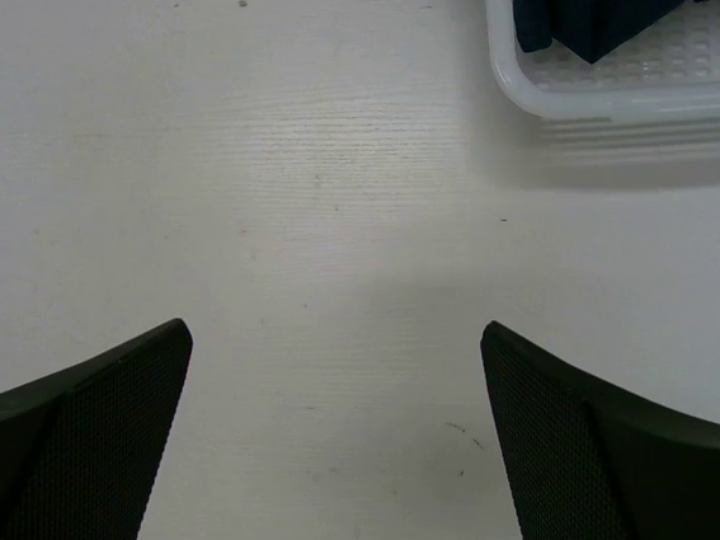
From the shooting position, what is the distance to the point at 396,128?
38.1cm

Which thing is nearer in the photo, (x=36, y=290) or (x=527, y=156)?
(x=527, y=156)

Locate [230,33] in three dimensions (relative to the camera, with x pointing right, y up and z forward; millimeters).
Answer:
(-103, 188, 393)

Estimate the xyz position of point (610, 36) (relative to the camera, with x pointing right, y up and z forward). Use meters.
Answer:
(0.156, 0.146, 0.309)

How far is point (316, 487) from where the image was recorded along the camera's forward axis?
39.4 centimetres

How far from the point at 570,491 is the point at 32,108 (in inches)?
19.08

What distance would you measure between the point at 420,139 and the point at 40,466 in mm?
342

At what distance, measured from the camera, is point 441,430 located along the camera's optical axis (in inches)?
15.08

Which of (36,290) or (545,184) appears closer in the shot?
(545,184)

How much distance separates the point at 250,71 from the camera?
392mm

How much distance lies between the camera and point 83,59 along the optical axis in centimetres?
40.7

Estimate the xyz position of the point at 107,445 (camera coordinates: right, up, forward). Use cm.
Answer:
(-5.2, -3.6, 10.1)

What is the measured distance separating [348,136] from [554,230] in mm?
171

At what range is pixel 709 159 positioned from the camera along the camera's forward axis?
1.174ft

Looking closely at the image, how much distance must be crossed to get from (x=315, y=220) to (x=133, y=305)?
0.167 m

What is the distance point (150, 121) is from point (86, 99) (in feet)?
0.196

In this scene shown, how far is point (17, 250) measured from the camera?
0.417 m

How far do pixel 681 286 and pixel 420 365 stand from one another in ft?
0.652

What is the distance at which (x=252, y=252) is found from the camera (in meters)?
0.395

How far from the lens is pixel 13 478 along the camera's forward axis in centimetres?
7.3
